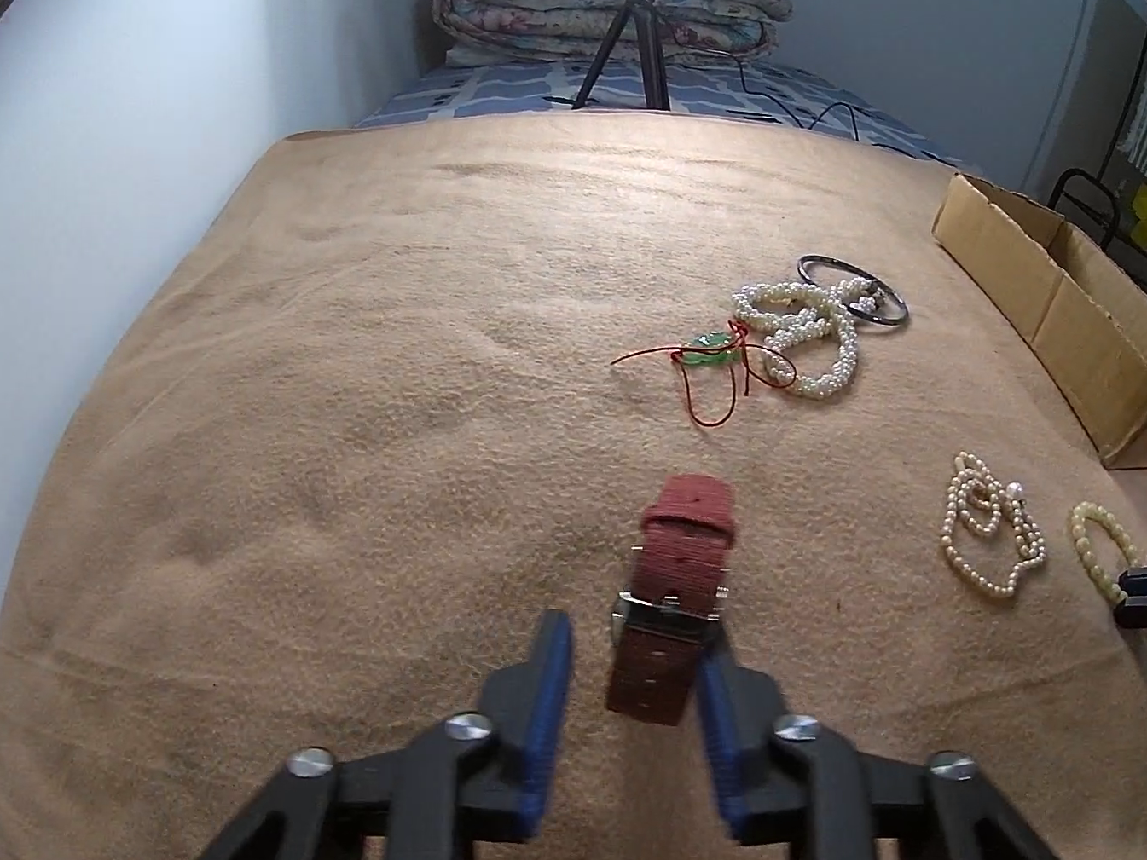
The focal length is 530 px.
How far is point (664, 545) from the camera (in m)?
0.11
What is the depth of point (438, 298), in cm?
23.5
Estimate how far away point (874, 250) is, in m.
0.31
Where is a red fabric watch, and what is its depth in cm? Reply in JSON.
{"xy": [664, 620], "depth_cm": 10.6}
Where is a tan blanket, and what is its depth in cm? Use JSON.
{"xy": [366, 443], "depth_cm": 18.1}
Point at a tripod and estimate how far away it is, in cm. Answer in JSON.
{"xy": [650, 47], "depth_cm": 41.9}
